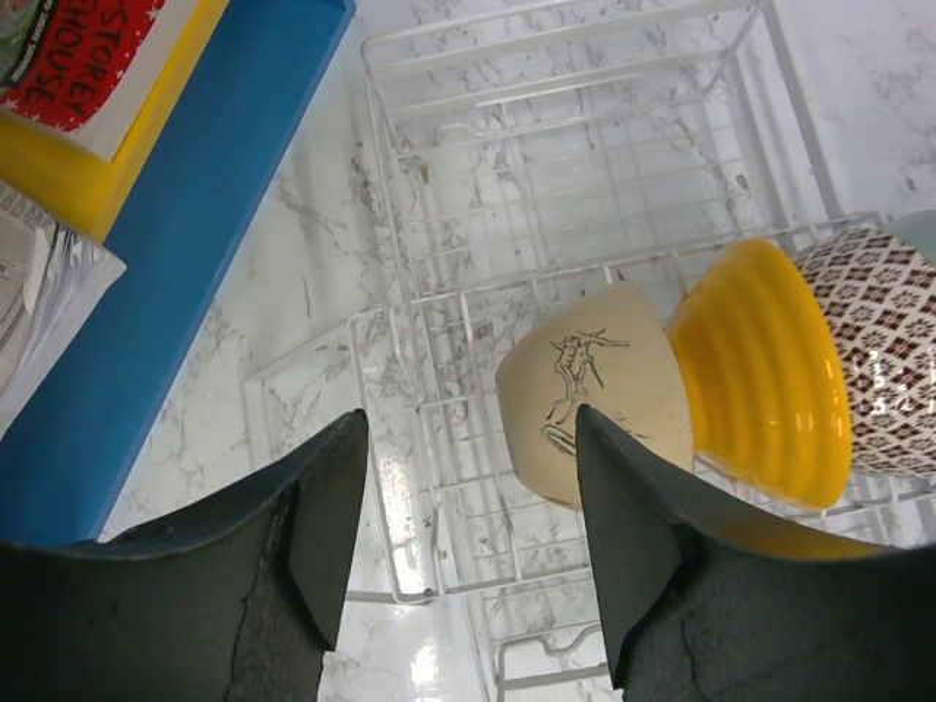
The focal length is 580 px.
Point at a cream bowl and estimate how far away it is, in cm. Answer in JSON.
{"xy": [593, 386], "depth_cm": 22.1}
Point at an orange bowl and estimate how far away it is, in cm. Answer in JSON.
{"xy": [761, 373], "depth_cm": 21.9}
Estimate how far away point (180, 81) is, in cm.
33.7
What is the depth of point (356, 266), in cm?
45.6
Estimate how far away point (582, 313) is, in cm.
24.0
